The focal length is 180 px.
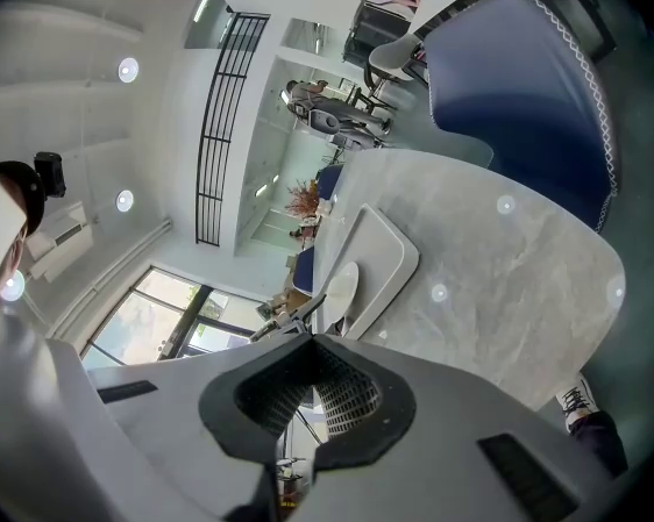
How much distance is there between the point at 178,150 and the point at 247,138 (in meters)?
1.767

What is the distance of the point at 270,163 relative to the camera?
484.7 cm

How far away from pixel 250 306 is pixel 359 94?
183.77 inches

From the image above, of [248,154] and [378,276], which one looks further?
[248,154]

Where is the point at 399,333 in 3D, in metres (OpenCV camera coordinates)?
(0.109, 0.108, 0.247)

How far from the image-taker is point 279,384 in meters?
0.076

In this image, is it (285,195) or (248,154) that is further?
(285,195)

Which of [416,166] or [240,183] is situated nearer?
[416,166]

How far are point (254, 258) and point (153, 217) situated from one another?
3.238 meters

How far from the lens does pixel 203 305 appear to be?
3443 mm

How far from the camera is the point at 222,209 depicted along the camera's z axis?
3.967 metres

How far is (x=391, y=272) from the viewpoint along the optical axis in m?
0.294

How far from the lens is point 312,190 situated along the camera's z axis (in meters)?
0.924

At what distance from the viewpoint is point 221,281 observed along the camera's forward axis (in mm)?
3859

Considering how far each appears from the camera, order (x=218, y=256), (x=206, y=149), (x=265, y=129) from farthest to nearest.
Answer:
1. (x=218, y=256)
2. (x=265, y=129)
3. (x=206, y=149)

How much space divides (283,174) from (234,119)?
3054mm

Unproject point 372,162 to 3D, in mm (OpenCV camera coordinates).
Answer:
(156, -323, 524)

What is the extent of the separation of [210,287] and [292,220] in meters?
4.003

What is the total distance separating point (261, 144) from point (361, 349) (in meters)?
4.950

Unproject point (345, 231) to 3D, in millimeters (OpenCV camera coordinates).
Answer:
(64, -102, 615)

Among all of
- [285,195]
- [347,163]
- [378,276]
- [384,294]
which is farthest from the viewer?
[285,195]

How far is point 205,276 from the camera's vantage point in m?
3.759

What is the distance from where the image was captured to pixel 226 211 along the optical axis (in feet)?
13.133
